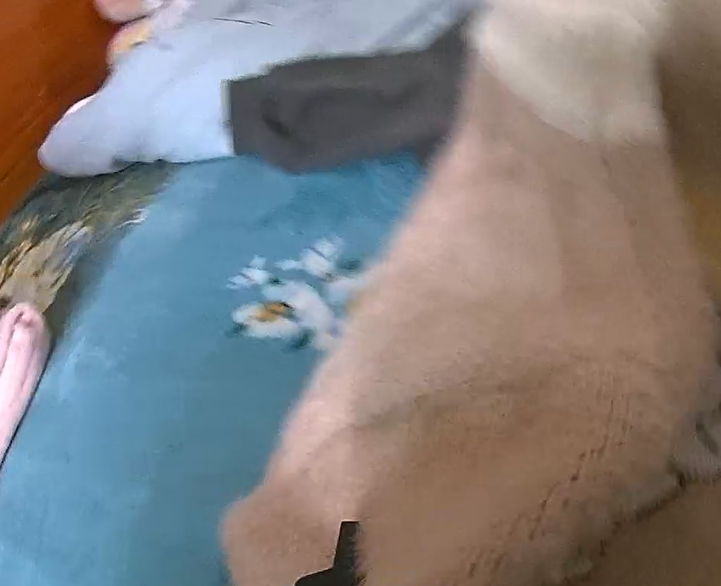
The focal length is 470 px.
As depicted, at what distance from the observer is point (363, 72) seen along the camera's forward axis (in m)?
0.404

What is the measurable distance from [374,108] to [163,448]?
1.004 ft

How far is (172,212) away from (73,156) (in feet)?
1.066

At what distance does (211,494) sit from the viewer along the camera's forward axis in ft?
0.784

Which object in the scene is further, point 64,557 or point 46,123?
point 46,123

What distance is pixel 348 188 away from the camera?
368 millimetres

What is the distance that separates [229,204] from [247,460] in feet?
0.827

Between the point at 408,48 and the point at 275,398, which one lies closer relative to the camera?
the point at 275,398

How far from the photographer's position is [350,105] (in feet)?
1.315

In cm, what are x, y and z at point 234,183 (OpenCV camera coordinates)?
(-12.0, -11.0, 43.8)

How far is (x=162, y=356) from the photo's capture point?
0.321m

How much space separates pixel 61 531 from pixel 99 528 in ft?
0.150

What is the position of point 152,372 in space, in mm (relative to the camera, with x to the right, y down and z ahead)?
(-152, 52, 315)

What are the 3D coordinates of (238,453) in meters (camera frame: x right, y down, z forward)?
(-0.071, 0.089, 0.250)

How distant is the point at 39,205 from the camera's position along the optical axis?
0.696 meters

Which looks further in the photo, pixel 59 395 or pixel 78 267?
pixel 78 267

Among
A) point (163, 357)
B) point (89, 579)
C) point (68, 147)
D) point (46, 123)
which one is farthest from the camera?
point (46, 123)

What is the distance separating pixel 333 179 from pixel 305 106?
0.098 meters

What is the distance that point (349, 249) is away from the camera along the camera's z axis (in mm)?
322

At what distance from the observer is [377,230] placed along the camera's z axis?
12.79 inches

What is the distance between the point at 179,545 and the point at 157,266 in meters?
0.255

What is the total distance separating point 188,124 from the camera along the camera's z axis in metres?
0.498

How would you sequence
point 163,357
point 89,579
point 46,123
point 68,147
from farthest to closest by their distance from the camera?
1. point 46,123
2. point 68,147
3. point 163,357
4. point 89,579
